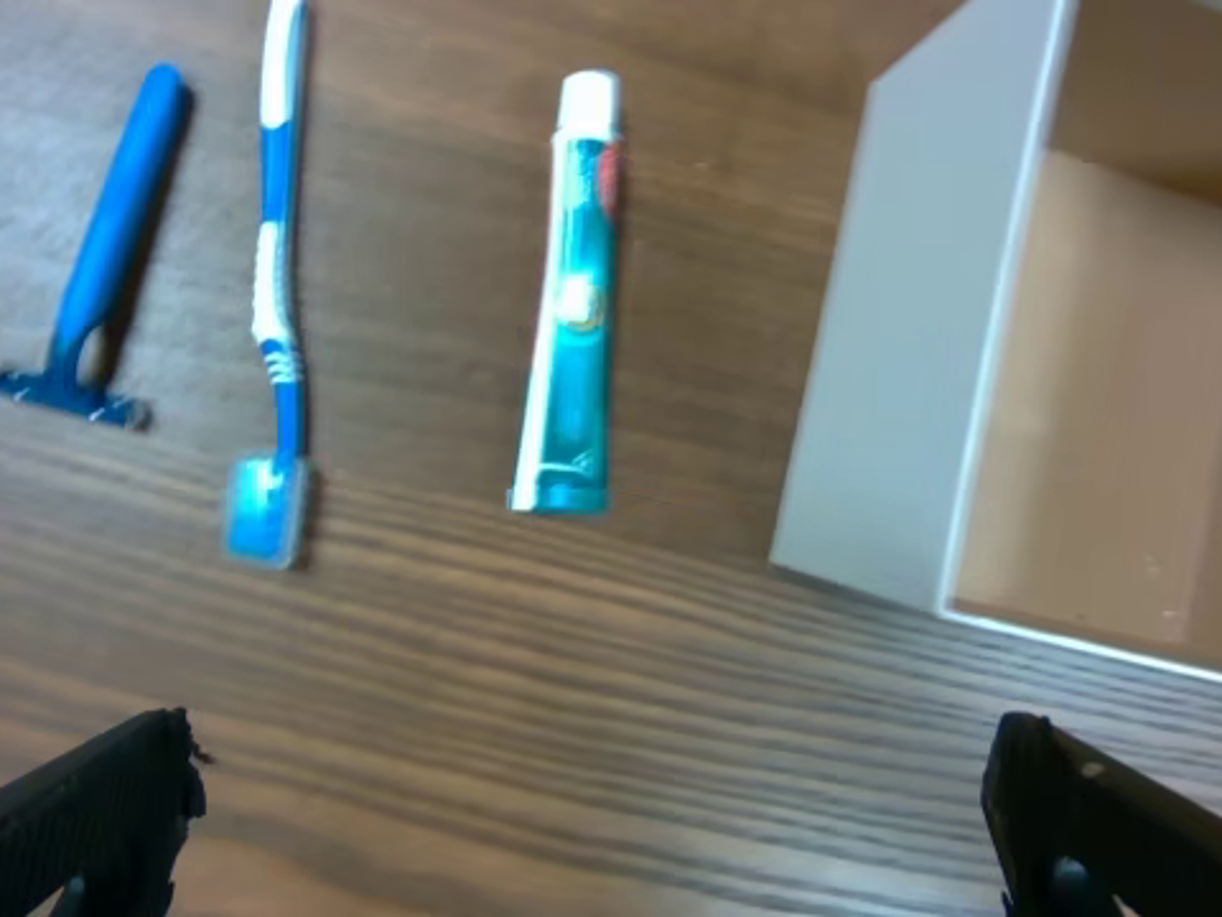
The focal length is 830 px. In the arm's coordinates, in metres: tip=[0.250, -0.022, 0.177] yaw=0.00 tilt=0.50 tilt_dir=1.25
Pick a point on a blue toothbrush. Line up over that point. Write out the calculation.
Blue toothbrush: pixel (268, 487)
Going straight down, the gripper lands at: (495, 567)
Gap right in the picture ≈ -0.072 m
Gap up in the picture ≈ 0.026 m
Picture right, in the arm's axes = (cos(yaw), sin(yaw)) = (cos(0.00), sin(0.00)) = (1.000, 0.000)
Picture up, in the arm's axes = (-sin(yaw), cos(yaw)) = (0.000, 1.000)
Move = gap right × picture right + gap up × picture up = -0.072 × (1.000, 0.000) + 0.026 × (0.000, 1.000) = (-0.072, 0.026) m
New position = tip + move = (0.250, -0.022) + (-0.072, 0.026) = (0.178, 0.004) m
Length of the move = √((-0.072)² + 0.026²) = 0.077 m
Already lined up (within 0.02 m)? 0.077 ≥ 0.02, so no
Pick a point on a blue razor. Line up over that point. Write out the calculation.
Blue razor: pixel (154, 128)
Going straight down, the gripper lands at: (495, 567)
Gap right in the picture ≈ -0.108 m
Gap up in the picture ≈ 0.137 m
Picture right, in the arm's axes = (cos(yaw), sin(yaw)) = (cos(0.00), sin(0.00)) = (1.000, 0.000)
Picture up, in the arm's axes = (-sin(yaw), cos(yaw)) = (0.000, 1.000)
Move = gap right × picture right + gap up × picture up = -0.108 × (1.000, 0.000) + 0.137 × (0.000, 1.000) = (-0.108, 0.137) m
New position = tip + move = (0.250, -0.022) + (-0.108, 0.137) = (0.142, 0.115) m
Length of the move = √((-0.108)² + 0.137²) = 0.174 m
Already lined up (within 0.02 m)? 0.174 ≥ 0.02, so no
